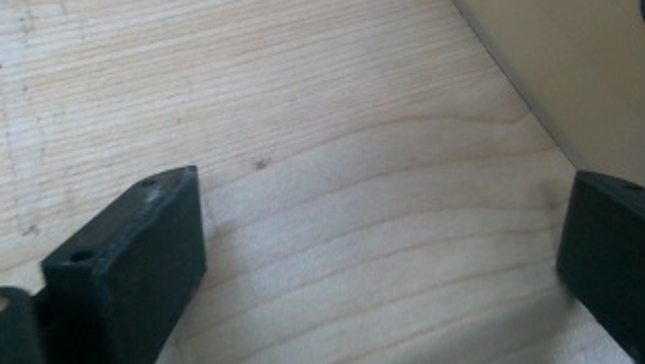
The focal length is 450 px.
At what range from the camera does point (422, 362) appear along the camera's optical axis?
0.09m

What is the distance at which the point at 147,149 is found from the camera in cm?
11.5

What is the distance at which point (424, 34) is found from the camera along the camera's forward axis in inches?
5.11

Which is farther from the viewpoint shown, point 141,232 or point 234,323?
point 234,323

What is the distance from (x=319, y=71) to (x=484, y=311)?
0.245ft

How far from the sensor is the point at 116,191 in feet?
0.36

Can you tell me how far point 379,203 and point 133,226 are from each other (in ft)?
0.18

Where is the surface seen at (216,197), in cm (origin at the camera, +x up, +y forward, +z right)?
(-0.4, 10.9, -2.5)

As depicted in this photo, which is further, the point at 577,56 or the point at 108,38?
the point at 108,38

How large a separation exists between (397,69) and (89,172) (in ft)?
0.28

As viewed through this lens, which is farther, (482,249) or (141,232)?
(482,249)

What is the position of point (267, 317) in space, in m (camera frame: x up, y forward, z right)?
(-0.029, 0.096, -0.012)

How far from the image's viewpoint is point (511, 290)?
96 mm

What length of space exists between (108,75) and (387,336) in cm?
10.1

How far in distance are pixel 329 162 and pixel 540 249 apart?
5.3 centimetres

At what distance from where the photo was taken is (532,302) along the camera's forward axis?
9.5cm

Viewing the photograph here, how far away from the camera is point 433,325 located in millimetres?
94

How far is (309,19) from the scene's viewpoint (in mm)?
134

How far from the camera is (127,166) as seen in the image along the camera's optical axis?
0.372 ft

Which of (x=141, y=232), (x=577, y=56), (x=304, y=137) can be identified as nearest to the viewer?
(x=141, y=232)

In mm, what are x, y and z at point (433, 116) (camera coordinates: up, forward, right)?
(17, 117, 29)

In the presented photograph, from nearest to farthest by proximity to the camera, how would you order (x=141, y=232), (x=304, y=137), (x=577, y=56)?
(x=141, y=232) → (x=577, y=56) → (x=304, y=137)

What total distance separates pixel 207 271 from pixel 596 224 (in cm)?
7.9
